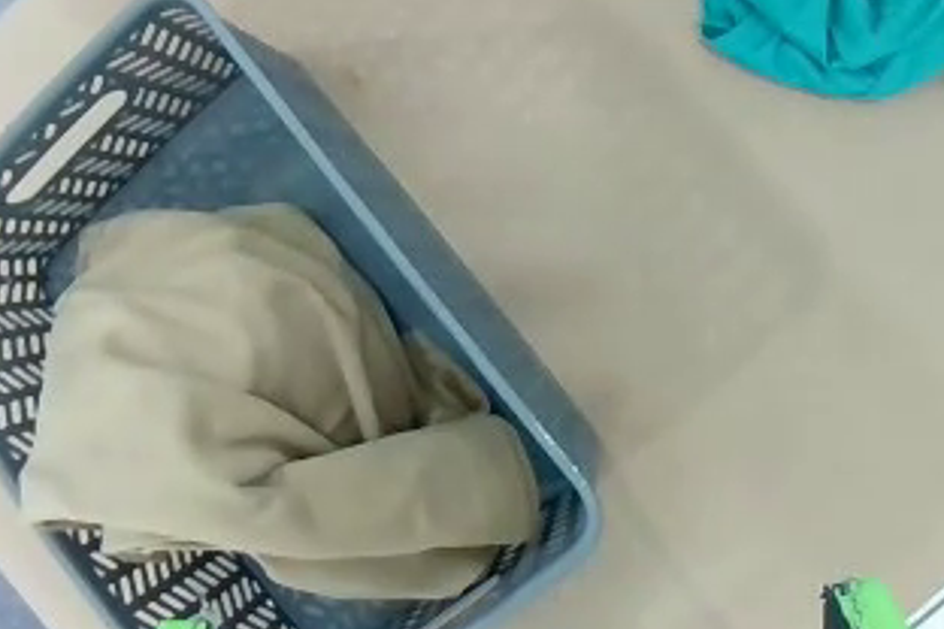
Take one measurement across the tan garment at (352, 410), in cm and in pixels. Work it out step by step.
Actual span ≈ 21.5 cm
Edge pixels: (50, 349), (519, 444)
Span in the image = √((519 - 50)² + (444 - 349)²) = 479 px
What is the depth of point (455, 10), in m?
0.554
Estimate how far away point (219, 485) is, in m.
0.403
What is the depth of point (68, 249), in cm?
59.4
